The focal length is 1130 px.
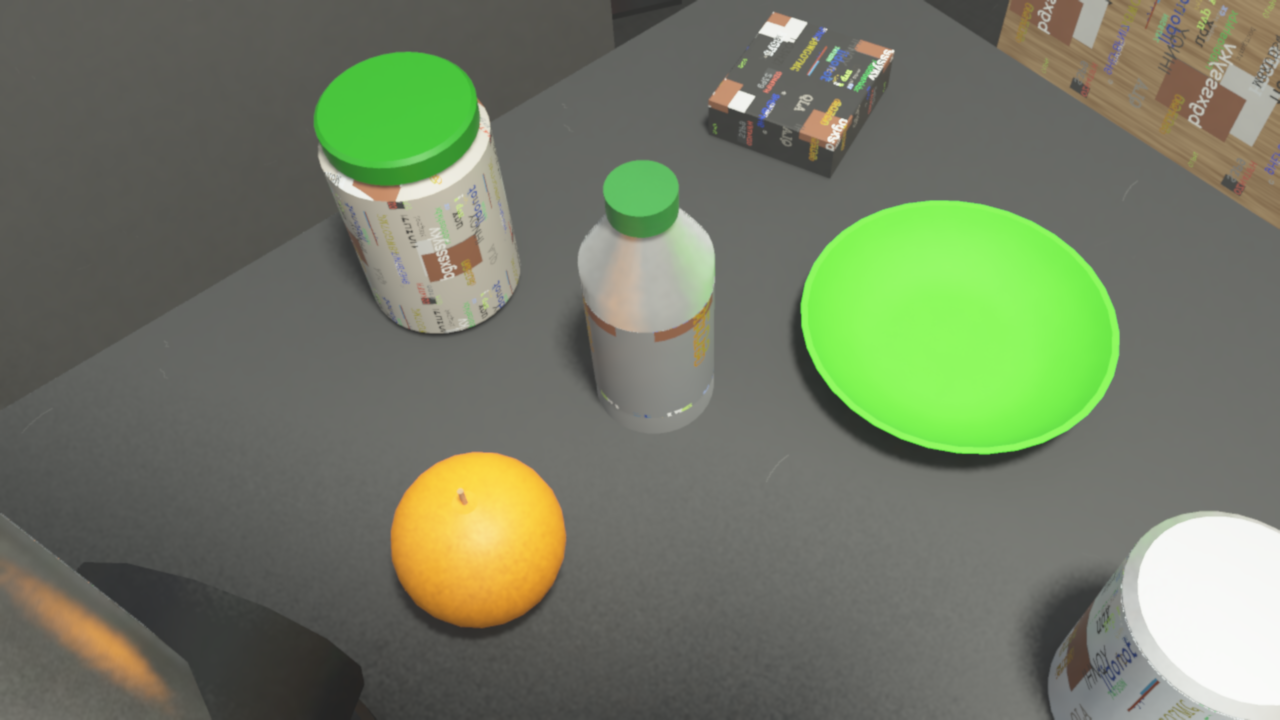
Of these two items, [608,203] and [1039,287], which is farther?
[1039,287]

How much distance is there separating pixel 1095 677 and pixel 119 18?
0.72 metres

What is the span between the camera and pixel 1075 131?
650 millimetres

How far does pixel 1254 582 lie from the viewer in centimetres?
38.2

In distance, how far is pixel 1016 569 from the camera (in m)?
0.50

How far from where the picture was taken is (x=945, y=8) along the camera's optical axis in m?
1.85

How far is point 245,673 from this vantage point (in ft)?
1.16

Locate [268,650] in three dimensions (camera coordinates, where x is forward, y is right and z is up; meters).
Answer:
(0.359, -0.118, -0.092)

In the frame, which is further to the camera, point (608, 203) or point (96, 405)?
point (96, 405)

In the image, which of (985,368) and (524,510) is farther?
(985,368)

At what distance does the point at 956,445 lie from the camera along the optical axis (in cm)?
51.5

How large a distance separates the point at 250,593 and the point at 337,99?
22.9 cm

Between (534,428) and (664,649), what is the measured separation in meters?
0.13

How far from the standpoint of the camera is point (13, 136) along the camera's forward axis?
773 millimetres

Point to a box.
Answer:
(800, 94)

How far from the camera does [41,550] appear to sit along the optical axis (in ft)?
0.92

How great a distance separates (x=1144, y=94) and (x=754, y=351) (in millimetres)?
598

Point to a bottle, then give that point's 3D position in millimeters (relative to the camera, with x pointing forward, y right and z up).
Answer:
[649, 302], at (467, 4, 24)

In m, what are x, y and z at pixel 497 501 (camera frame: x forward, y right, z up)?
(0.461, -0.058, -0.058)
